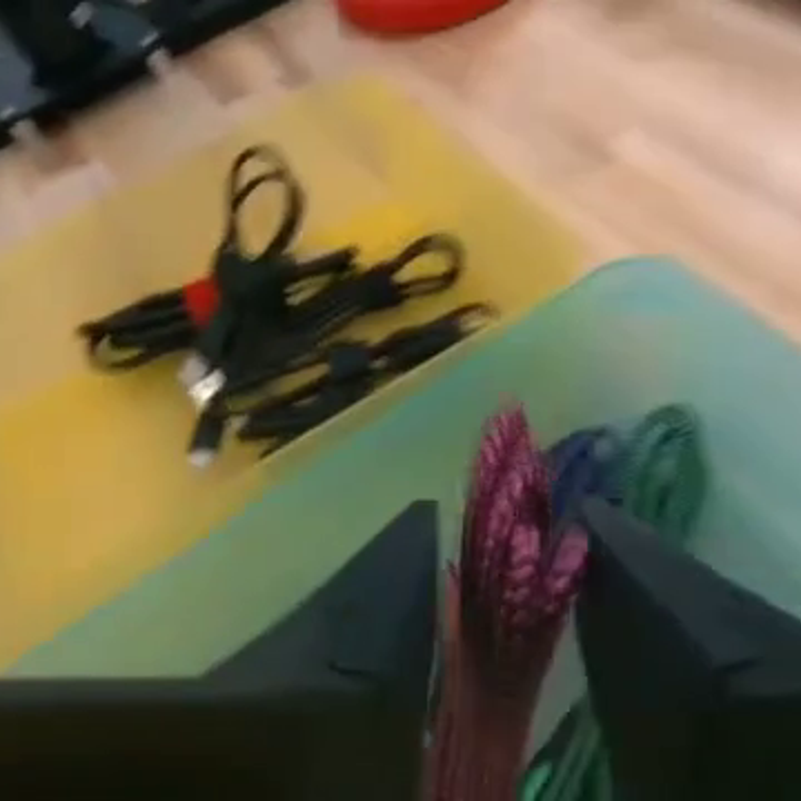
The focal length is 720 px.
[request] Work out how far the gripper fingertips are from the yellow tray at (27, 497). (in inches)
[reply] 10.9 in
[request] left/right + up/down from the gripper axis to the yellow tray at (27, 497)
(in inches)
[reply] left 7.4 in, then down 3.6 in
